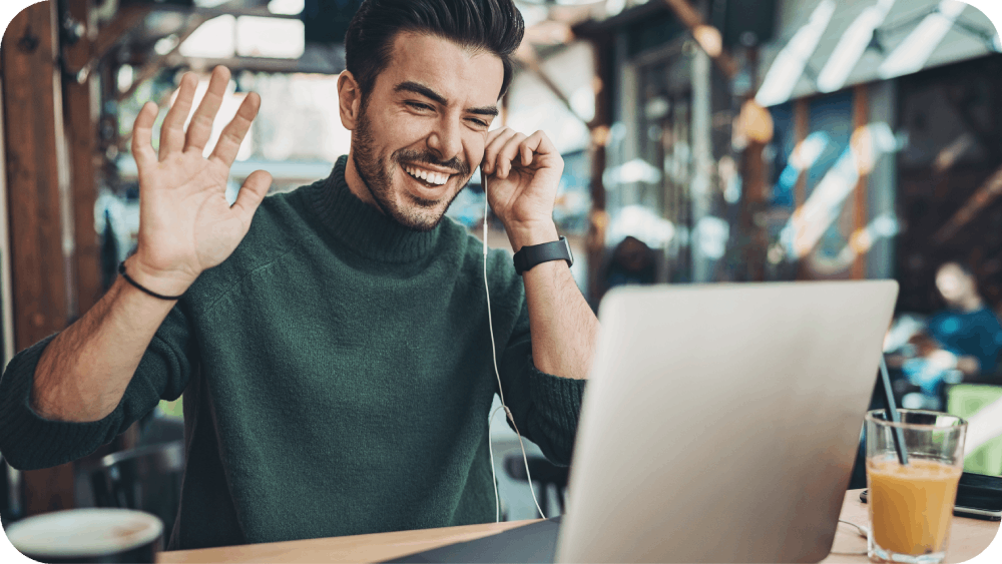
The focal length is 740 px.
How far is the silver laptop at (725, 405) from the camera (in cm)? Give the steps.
Endpoints: (556, 560), (896, 283)
True size ~ 37.5 cm
Size in pixels = sqrt((896 - 556)**2 + (560 - 283)**2) = 439 px
Depth = focal length * true size / size in pixels = 740 * 37.5 / 439 = 63.2 cm
